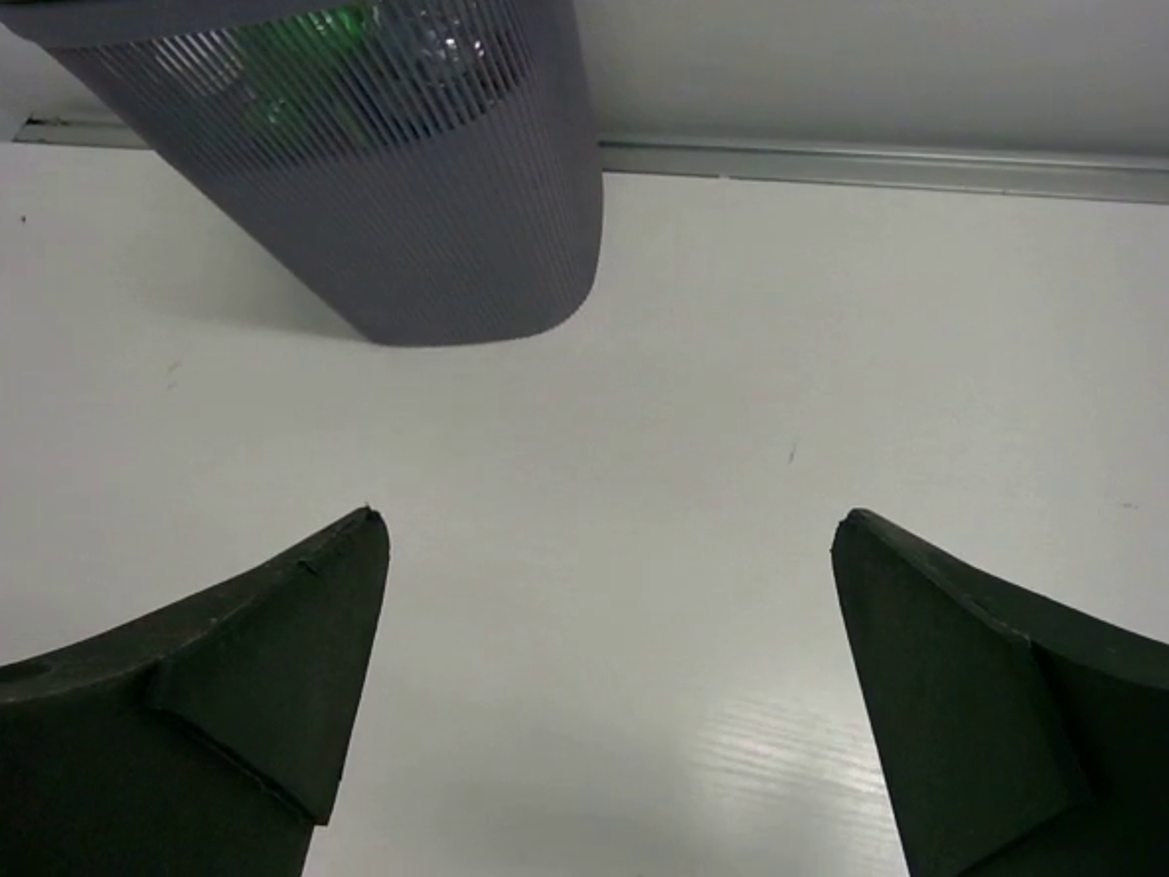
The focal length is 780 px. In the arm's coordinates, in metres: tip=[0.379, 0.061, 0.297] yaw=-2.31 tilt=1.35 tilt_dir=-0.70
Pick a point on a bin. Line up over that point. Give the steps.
Bin: pixel (370, 91)
Spot straight below the gripper: (728, 720)
Offset right in the image ~ -0.122 m
Offset up in the image ~ 0.235 m
Image right, in the arm's axes = (cos(yaw), sin(yaw)) = (cos(-2.31), sin(-2.31)) = (-0.674, -0.739)
Image up, in the arm's axes = (-sin(yaw), cos(yaw)) = (0.739, -0.674)
Move = offset right * image right + offset up * image up = -0.122 * (-0.674, -0.739) + 0.235 * (0.739, -0.674) = (0.256, -0.068) m
Target = tip + move = (0.379, 0.061) + (0.256, -0.068) = (0.635, -0.007) m
Length of the move = sqrt(0.256**2 + (-0.068)**2) = 0.265 m
Lined up to begin with (within 0.02 m)? 0.265 >= 0.02, so no
